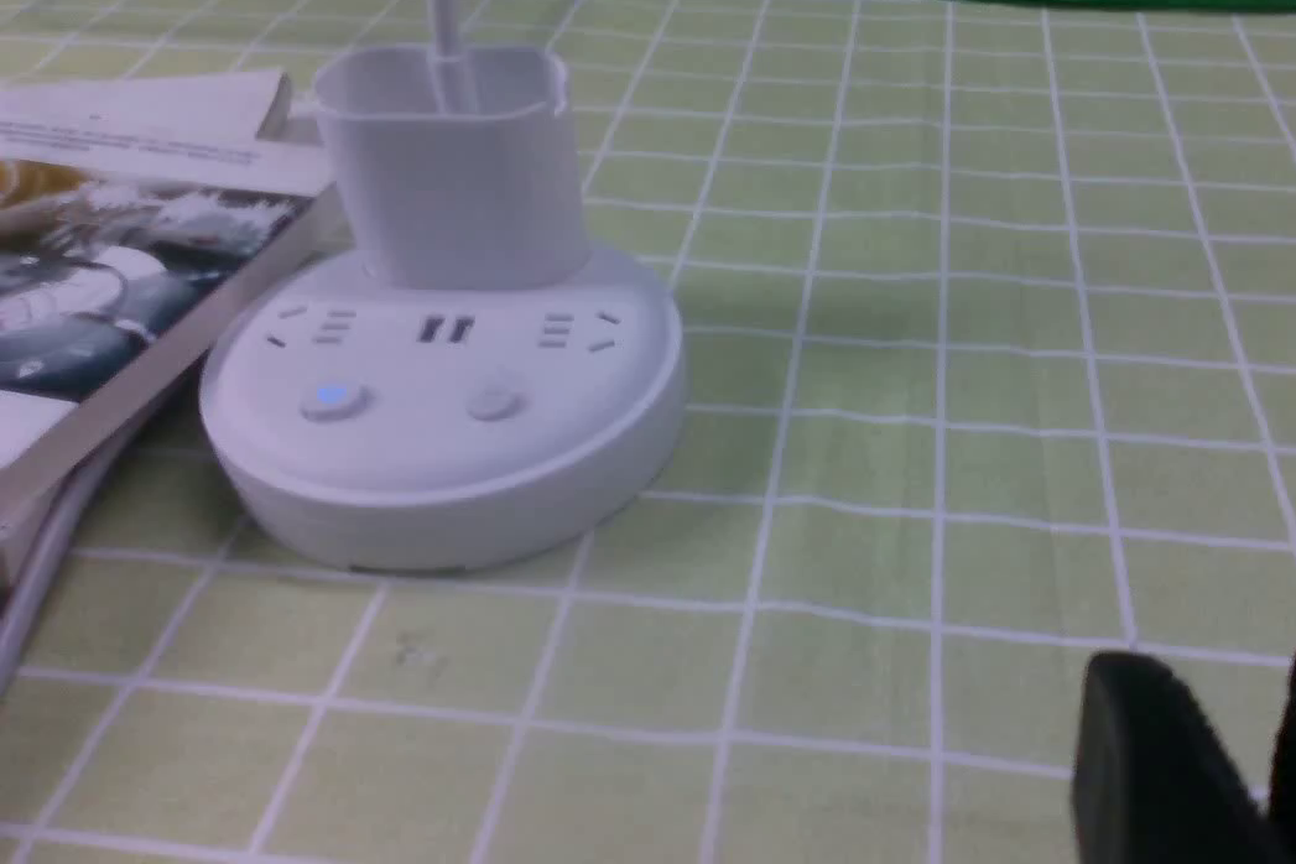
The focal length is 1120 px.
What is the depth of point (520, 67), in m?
0.325
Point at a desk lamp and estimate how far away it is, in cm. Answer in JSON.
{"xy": [435, 443], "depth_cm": 28.7}
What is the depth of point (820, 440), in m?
0.338
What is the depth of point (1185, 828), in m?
0.085
